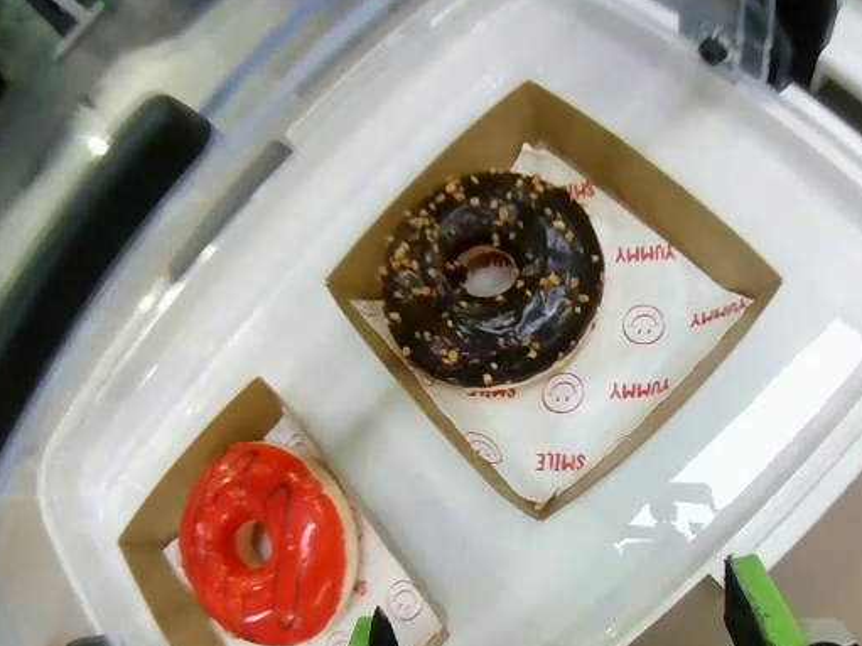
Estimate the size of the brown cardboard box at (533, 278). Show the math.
True span ≈ 14.6 cm
Edge pixels: (425, 170), (671, 416)
Span in the image = √((671 − 425)² + (416 − 170)²) = 348 px
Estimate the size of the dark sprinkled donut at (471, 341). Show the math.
True span ≈ 8.8 cm
Edge pixels: (384, 292), (603, 264)
Span in the image = √((603 − 384)² + (292 − 264)²) = 221 px
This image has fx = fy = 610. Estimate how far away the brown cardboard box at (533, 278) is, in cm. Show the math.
Distance from the camera = focal length × true span ÷ span in the image = 610 × 14.6 ÷ 348 = 25.6 cm
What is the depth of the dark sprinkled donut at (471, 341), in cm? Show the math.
Distance from the camera = focal length × true span ÷ span in the image = 610 × 8.8 ÷ 221 = 24.3 cm
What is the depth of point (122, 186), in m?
0.076
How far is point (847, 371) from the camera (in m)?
0.221
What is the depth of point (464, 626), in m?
0.246
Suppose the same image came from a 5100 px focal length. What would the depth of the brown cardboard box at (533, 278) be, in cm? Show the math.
Distance from the camera = focal length × true span ÷ span in the image = 5100 × 14.6 ÷ 348 = 214.0 cm
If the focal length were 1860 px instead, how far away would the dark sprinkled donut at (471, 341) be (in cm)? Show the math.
Distance from the camera = focal length × true span ÷ span in the image = 1860 × 8.8 ÷ 221 = 74.1 cm
